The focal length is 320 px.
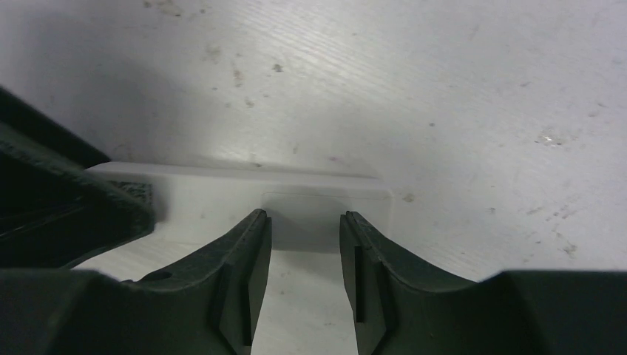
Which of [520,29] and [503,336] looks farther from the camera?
[520,29]

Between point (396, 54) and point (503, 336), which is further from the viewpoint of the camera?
point (396, 54)

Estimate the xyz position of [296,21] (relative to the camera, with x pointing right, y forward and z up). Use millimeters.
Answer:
(-7, 154, 75)

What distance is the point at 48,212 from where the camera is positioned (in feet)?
0.351

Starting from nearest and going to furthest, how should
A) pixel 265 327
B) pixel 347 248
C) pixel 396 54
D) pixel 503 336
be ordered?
pixel 503 336
pixel 347 248
pixel 396 54
pixel 265 327

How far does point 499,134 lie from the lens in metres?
0.159

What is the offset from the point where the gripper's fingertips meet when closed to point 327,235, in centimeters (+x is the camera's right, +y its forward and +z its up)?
(1.1, 0.4, -1.0)

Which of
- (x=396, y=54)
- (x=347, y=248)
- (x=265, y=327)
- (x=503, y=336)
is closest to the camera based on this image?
(x=503, y=336)

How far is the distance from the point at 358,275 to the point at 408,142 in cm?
8.4

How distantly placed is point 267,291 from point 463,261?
111 millimetres

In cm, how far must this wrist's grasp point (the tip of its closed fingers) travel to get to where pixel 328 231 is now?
1.4

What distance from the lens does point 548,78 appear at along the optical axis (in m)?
0.152

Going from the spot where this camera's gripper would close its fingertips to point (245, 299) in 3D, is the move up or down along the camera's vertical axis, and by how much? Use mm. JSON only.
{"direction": "down", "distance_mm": 19}

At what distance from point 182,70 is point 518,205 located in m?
0.186

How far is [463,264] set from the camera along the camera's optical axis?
6.84 inches

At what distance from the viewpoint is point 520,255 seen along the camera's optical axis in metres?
0.171

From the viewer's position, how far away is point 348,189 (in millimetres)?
147

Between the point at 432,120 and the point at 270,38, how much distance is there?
89 mm

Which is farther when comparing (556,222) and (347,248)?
(556,222)

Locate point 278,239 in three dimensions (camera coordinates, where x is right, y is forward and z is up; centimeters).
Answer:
(-1.6, 15.5, -3.0)

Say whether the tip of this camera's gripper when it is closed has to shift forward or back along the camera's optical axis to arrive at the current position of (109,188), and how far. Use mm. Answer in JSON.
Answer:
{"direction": "back", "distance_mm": 28}

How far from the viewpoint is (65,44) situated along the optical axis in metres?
0.163

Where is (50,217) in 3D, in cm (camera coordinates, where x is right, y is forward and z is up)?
(-8.9, 10.8, -1.4)

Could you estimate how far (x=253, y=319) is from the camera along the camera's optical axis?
0.363 feet

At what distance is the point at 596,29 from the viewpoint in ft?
0.481

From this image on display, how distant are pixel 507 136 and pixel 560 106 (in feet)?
0.092

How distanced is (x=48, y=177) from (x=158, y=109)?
0.074 m
